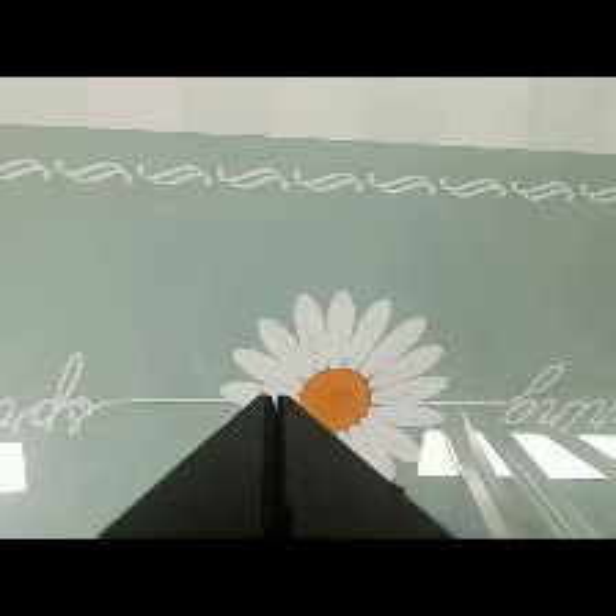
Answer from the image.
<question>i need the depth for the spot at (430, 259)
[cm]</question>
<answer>It's about 32.2 centimetres away.</answer>
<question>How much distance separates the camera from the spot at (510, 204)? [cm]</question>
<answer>I'd say 31.7 centimetres.</answer>
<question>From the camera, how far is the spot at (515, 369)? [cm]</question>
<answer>It's 35.0 centimetres away.</answer>
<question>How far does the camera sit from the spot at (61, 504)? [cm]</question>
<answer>Maybe 34.6 centimetres.</answer>
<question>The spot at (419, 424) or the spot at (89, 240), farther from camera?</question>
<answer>The spot at (419, 424) is the more distant one.</answer>
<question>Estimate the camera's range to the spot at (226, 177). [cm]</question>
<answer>Around 29.7 centimetres.</answer>
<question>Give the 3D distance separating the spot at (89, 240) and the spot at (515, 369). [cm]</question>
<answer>Best guess: 22.5 centimetres.</answer>
